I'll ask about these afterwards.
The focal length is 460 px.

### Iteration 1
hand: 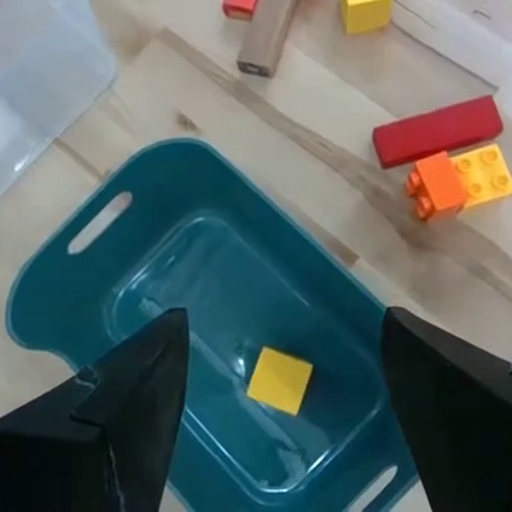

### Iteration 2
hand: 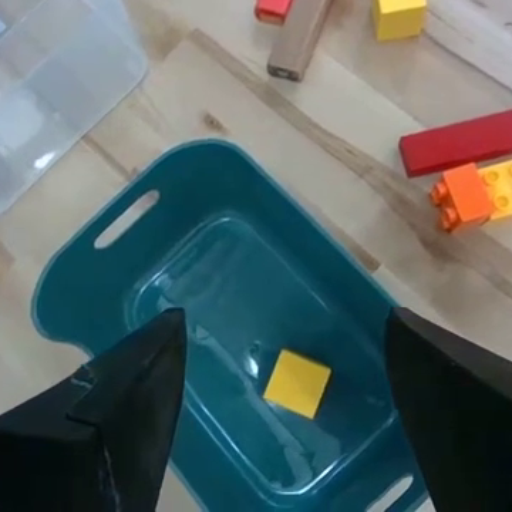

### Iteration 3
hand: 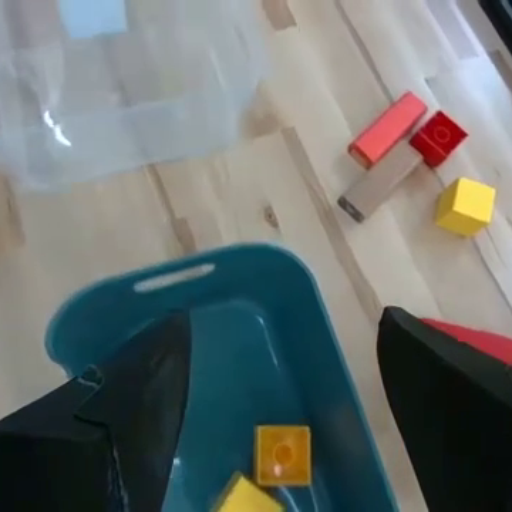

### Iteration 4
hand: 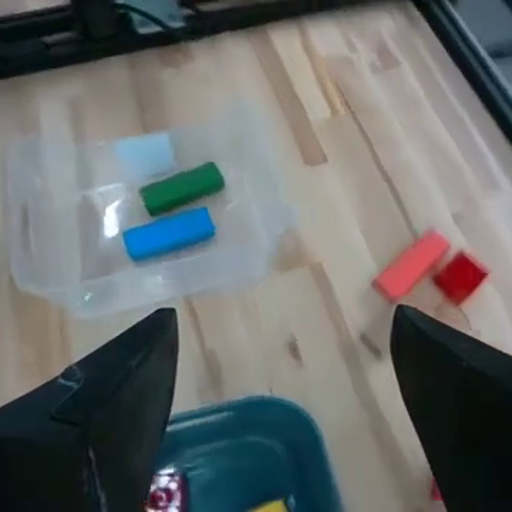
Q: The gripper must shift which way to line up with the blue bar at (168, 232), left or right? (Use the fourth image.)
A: left
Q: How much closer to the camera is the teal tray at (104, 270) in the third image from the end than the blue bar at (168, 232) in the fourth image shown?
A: 4.6 inches
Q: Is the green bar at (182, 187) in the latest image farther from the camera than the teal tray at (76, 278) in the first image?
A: yes
